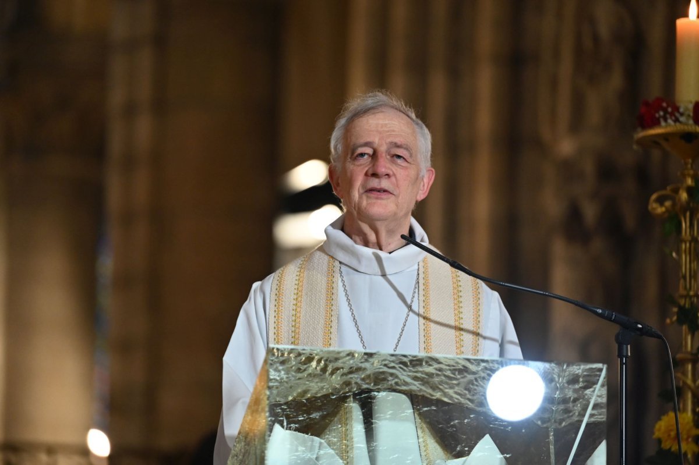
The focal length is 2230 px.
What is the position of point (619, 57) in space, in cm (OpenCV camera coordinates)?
(120, -78, 991)

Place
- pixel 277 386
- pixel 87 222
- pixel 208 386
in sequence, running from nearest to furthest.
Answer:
pixel 277 386, pixel 208 386, pixel 87 222

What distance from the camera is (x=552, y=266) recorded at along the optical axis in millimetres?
10180

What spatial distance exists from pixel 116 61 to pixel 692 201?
10907mm

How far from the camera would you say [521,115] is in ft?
38.9

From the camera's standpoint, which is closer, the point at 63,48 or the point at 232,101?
the point at 232,101

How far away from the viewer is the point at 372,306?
7180 mm

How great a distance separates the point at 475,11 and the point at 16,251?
33.5ft

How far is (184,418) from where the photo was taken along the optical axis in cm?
1630

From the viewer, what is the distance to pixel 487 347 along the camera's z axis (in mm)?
7086

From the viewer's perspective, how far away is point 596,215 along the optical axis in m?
9.98

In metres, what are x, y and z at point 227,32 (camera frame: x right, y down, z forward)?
(-0.93, -1.53, 17.05)

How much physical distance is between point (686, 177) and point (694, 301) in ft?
1.44

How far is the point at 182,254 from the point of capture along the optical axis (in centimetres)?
1678

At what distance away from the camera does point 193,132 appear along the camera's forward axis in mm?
16844

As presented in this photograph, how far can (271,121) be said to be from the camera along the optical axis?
56.7 ft

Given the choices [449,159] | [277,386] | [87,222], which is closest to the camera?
[277,386]

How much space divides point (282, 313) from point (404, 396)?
2.24 m

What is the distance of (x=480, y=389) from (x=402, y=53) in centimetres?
823

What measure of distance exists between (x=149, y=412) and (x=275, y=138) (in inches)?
93.1

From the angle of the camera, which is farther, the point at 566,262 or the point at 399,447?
the point at 566,262

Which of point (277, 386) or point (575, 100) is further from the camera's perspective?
point (575, 100)

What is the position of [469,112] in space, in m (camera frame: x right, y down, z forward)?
(0.66, -0.66, 12.21)
